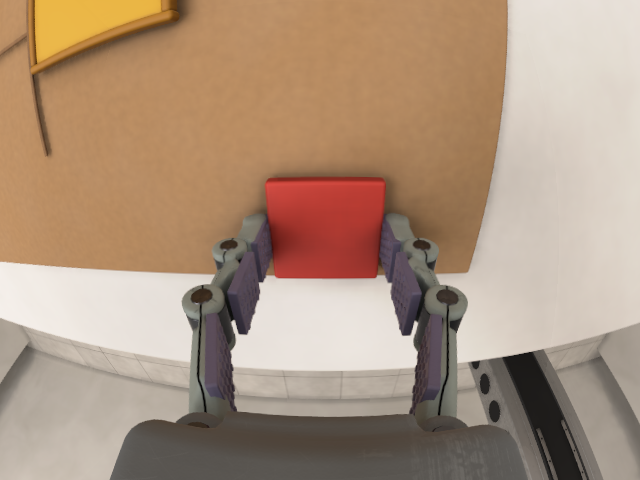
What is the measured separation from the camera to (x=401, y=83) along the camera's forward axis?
0.379ft

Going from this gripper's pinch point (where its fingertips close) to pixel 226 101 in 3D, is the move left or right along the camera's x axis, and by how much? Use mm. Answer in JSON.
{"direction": "left", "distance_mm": 44}

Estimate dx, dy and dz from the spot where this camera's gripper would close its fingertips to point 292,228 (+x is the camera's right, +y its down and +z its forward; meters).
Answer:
(-0.016, -0.010, 0.005)

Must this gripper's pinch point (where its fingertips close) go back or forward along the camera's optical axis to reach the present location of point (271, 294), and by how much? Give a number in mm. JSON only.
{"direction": "forward", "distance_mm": 42}

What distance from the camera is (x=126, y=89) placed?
11.5cm

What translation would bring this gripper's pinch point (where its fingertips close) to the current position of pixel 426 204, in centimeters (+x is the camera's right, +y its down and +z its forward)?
(5.1, -2.3, 0.5)

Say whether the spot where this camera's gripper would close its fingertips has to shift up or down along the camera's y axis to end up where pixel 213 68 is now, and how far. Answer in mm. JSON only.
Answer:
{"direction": "up", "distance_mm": 80}

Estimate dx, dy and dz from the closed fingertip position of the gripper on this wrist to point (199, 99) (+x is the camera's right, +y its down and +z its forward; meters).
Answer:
(-0.057, -0.069, -0.020)

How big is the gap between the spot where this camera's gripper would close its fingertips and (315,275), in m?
0.024

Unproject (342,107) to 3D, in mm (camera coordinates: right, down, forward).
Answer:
(10, -57, 122)

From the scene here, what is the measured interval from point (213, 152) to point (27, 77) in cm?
14.2

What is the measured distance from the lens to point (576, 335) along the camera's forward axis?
0.688 ft

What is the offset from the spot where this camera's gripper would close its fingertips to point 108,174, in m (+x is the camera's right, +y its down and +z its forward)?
(-0.120, -0.041, -0.002)

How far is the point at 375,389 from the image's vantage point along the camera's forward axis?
1.523 meters

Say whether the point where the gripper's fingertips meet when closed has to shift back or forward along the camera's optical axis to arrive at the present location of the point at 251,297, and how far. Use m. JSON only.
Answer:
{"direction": "back", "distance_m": 0.026}

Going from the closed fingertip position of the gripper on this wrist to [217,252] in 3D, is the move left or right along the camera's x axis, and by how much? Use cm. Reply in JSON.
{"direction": "left", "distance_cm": 4.4}

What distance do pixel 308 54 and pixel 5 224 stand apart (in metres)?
0.270

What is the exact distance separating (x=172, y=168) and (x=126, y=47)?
0.223 feet

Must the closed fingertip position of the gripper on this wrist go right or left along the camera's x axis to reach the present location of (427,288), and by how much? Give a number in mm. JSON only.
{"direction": "right", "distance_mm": 35}

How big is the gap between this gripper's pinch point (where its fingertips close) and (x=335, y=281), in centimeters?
4.1
